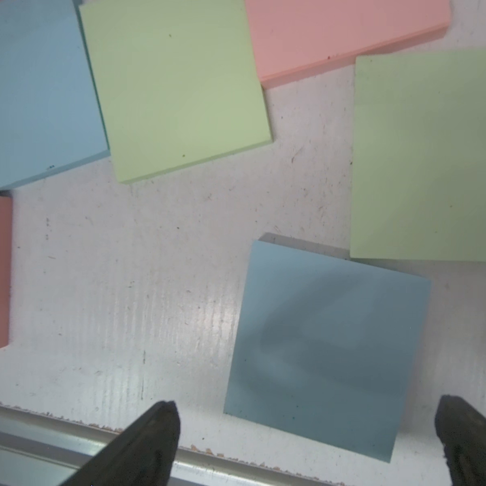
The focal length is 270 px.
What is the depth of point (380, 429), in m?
0.112
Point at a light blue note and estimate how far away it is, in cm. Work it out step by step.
Position in the image: (333, 316)
Edge pixels: (302, 436), (344, 260)
Span in the image = √((344 - 302)² + (436 - 260)²) = 181 px
Real span ≈ 7.2 cm
Depth = focal length · real span / span in the image = 270 · 7.2 / 181 = 10.7 cm
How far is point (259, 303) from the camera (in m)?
0.118
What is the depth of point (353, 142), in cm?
11.4
